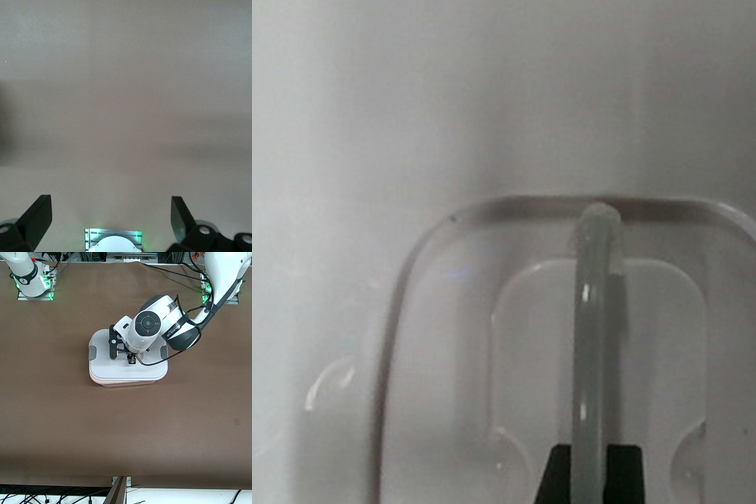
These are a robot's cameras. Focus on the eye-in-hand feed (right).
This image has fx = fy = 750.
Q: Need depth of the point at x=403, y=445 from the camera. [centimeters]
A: 19 centimeters
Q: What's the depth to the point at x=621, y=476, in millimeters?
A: 146 millimeters
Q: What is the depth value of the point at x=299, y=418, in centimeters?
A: 19 centimeters
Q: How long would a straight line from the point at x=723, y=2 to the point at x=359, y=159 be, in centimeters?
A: 10 centimeters
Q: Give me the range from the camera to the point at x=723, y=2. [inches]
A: 8 inches
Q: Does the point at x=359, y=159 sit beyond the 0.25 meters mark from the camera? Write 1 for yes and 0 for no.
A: 0
